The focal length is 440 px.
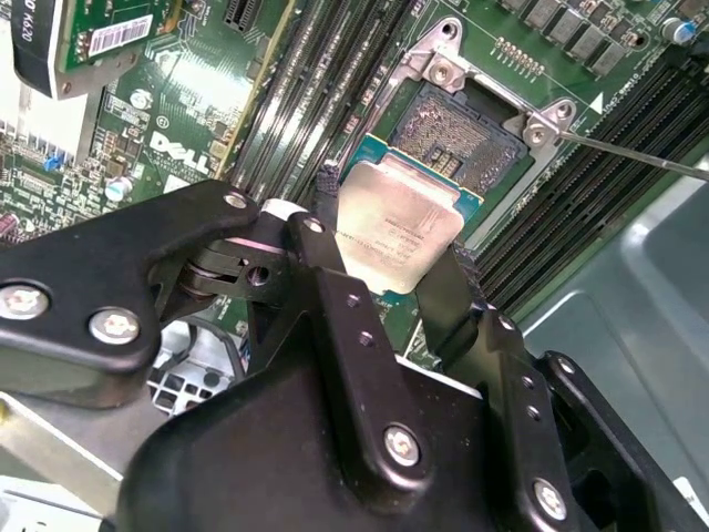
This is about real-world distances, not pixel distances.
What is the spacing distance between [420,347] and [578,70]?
0.158 metres

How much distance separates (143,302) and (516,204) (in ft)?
0.556

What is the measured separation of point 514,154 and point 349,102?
0.233 ft

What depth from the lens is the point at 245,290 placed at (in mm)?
106

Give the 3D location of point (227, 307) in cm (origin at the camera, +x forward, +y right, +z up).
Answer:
(24.4, -6.9, -2.4)

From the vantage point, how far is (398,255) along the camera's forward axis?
153mm

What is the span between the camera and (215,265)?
0.327 feet

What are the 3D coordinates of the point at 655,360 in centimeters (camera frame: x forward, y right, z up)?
(16.4, 11.4, -3.7)

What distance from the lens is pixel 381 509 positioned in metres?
0.058

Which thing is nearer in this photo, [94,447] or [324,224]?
[94,447]

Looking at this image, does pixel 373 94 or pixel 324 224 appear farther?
pixel 373 94

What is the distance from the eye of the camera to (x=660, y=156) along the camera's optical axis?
0.178 m

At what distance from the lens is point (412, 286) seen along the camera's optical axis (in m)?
0.162

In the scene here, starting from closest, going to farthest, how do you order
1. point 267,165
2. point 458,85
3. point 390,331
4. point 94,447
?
point 94,447
point 458,85
point 267,165
point 390,331

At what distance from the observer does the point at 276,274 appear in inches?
4.21

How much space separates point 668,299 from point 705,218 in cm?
3.7

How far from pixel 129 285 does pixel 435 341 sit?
0.310ft

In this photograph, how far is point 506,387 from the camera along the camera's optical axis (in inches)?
3.52

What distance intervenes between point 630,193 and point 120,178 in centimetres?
22.6

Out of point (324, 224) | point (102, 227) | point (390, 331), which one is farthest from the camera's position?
point (390, 331)

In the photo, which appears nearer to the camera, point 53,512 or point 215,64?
point 215,64

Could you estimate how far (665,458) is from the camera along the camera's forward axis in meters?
0.146

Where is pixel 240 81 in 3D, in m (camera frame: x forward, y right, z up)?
(0.173, -0.044, 0.072)
